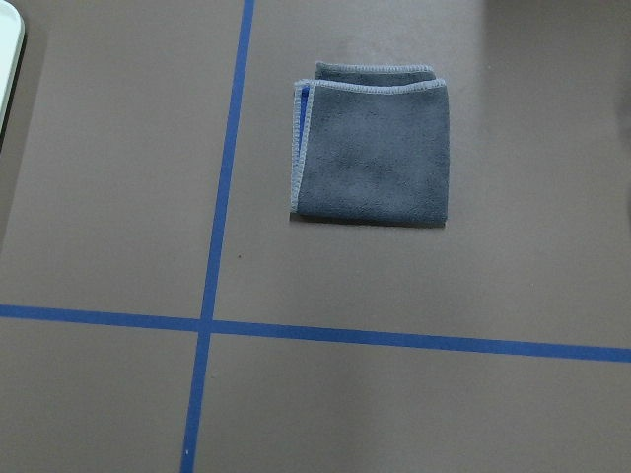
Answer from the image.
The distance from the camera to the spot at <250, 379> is 35.0 cm.
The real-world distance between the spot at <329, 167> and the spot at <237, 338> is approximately 15.6 cm.
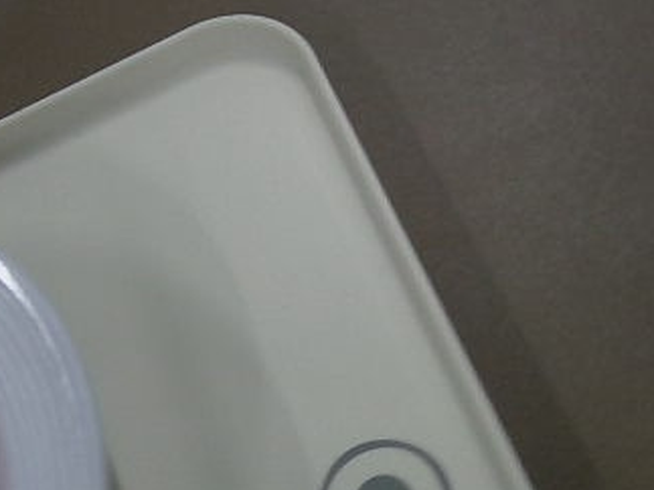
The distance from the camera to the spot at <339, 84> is 31.6 cm.
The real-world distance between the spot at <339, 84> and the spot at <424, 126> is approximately 3.7 cm.
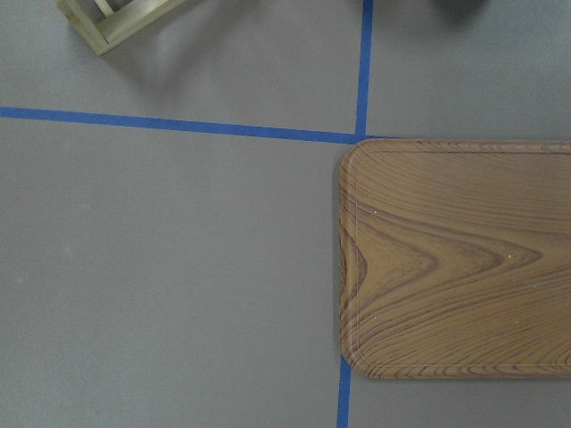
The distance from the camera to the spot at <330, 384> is 37.6 cm.
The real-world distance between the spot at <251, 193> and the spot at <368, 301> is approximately 14.5 cm.
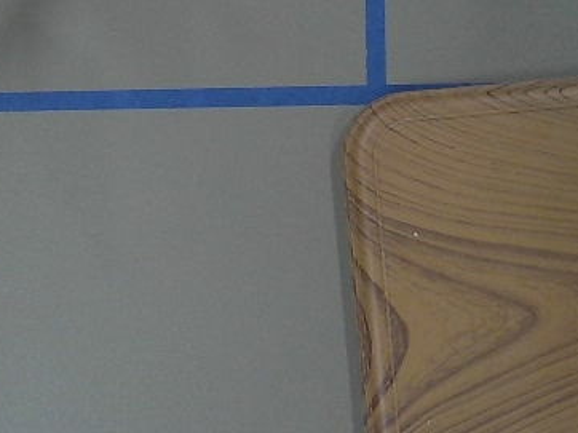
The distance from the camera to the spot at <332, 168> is 38.7 cm.
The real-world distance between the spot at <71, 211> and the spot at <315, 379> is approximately 15.4 cm.
